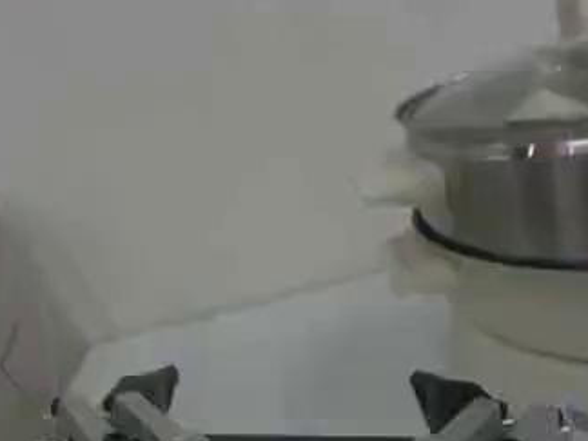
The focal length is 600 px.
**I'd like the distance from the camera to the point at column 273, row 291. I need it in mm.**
about 726 mm

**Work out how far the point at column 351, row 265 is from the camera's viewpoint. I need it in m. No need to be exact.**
about 0.72 m

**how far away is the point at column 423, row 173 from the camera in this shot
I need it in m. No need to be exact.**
about 0.34 m

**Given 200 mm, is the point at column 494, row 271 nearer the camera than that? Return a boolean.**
false

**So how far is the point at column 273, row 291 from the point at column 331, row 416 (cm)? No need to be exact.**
about 26 cm

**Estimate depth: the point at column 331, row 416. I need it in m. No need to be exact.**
about 0.48 m

